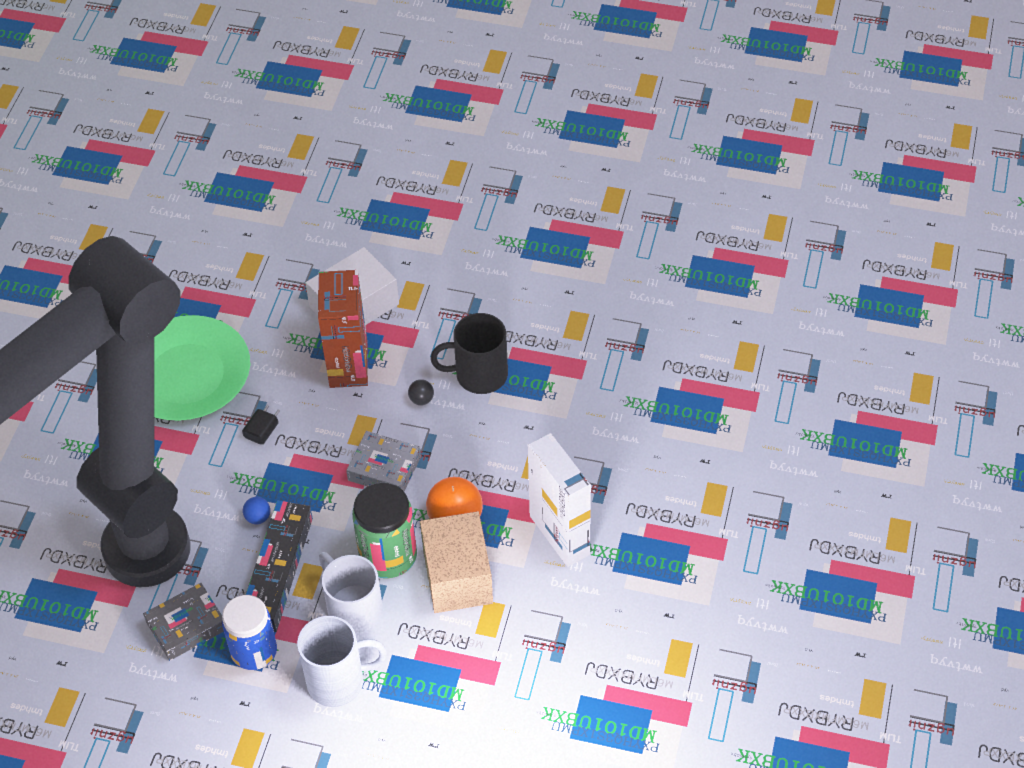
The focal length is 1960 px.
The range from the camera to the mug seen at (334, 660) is 269 cm.
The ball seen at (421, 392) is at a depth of 291 cm.
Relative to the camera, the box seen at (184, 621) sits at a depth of 270 cm.
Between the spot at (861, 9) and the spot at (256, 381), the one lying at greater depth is the spot at (861, 9).
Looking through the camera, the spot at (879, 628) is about 270 cm away.
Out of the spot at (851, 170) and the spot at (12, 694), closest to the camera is the spot at (12, 694).
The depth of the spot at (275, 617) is 270 cm.
